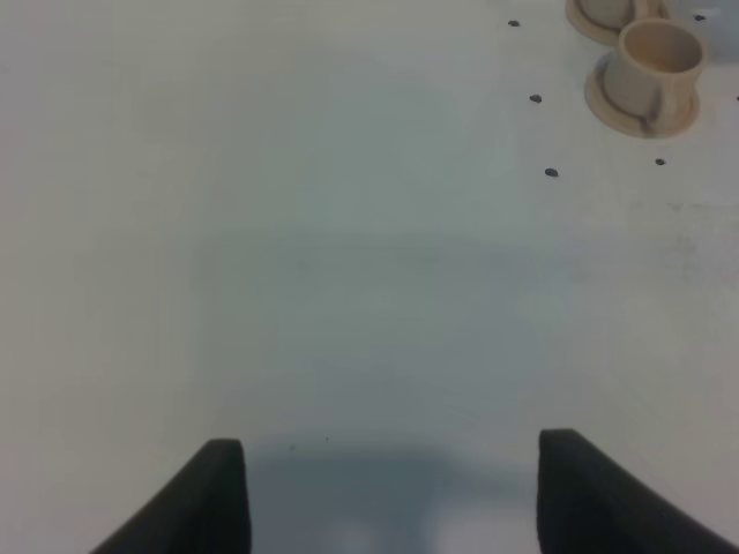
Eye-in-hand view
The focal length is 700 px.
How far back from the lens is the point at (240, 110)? 44.1 centimetres
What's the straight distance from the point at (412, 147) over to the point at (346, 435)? 18.8 centimetres
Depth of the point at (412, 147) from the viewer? 43.2 centimetres
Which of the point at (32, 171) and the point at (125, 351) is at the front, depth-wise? the point at (125, 351)
